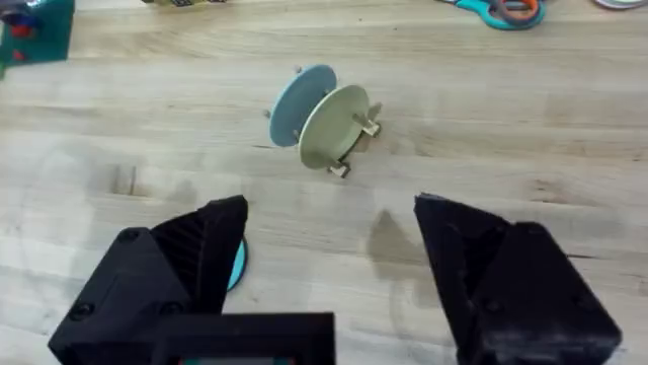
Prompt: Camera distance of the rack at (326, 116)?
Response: It's about 41.1 centimetres away.

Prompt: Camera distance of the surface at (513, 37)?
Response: It's about 47.0 centimetres away.

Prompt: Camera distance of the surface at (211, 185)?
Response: It's about 54.6 centimetres away.

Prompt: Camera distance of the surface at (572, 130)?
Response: It's about 43.7 centimetres away.

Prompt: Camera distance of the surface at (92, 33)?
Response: It's about 65.1 centimetres away.

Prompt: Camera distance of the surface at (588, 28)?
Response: It's about 45.0 centimetres away.

